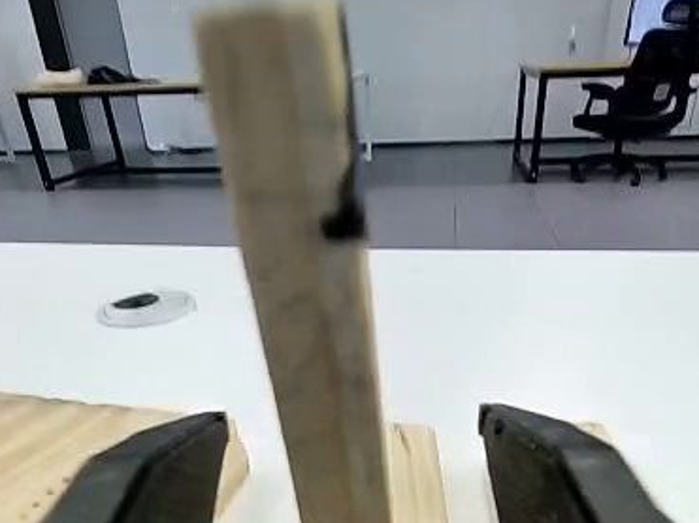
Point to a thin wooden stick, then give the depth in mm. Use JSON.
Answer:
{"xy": [311, 390], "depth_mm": 62}

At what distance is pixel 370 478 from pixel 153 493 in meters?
0.028

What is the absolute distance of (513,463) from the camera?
0.082 meters

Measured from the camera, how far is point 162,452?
76 millimetres

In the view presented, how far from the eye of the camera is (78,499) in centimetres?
6.5

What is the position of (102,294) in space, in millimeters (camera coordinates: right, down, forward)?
(-183, 26, 436)

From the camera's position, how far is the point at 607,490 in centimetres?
6.1

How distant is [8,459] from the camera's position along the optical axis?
0.207 m

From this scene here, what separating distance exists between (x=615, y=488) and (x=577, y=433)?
0.44 inches

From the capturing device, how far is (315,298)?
59 millimetres

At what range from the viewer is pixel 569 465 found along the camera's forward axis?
65 millimetres

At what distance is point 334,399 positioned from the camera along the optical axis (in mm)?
62

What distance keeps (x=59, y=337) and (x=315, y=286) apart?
37.1cm

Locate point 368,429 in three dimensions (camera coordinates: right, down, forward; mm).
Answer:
(2, 19, 64)
